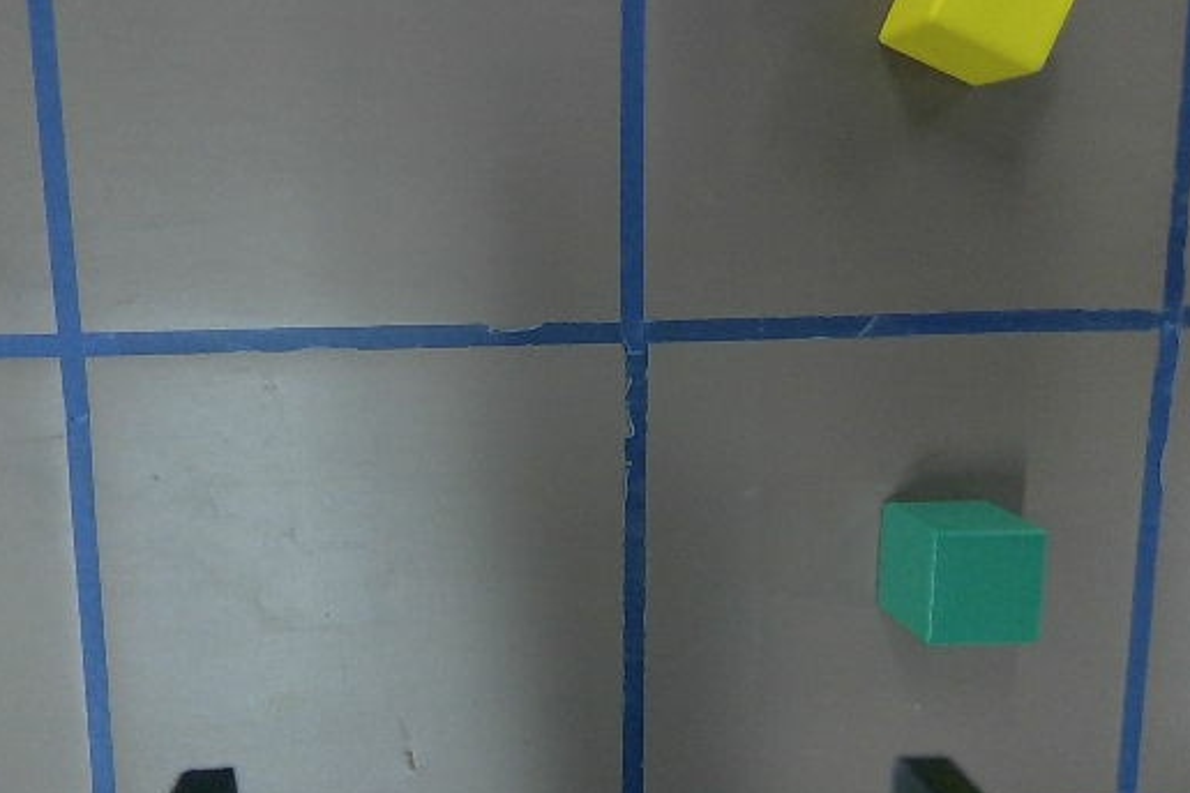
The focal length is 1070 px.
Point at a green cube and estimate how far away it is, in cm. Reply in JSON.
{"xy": [962, 572], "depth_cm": 43.9}
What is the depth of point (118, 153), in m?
0.443
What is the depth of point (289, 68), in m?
0.440
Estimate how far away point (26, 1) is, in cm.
43.1
